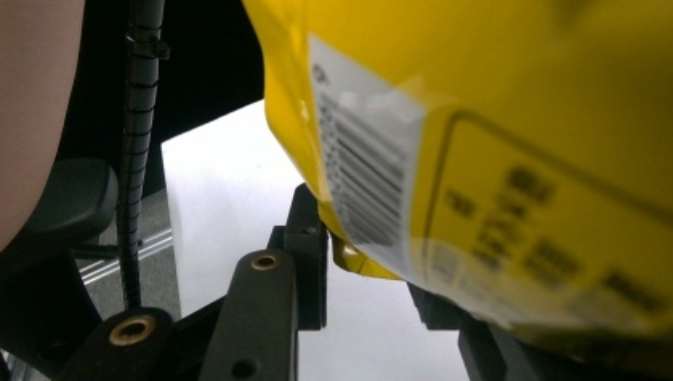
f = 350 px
Q1. Which is the more distant of the surface at (87, 239) and the surface at (98, 293)?
A1. The surface at (98, 293) is further away.

Q2. Which is the more distant of the surface at (279, 218) and the surface at (201, 165)?
A2. The surface at (201, 165) is further away.

Q3. Which is the more distant of the surface at (143, 216) and the surface at (199, 272)?
A3. The surface at (143, 216) is further away.

Q4. Camera-to-surface at (95, 216) range? In m, please.
A4. Depth: 0.230 m.

Q5. Work out how far the surface at (95, 216) is from the surface at (199, 272). In m, please.
A5. Close to 0.077 m.

Q6. Any idea how far the surface at (87, 239) is from the surface at (279, 218)? In m, please.
A6. Best guess: 0.128 m.

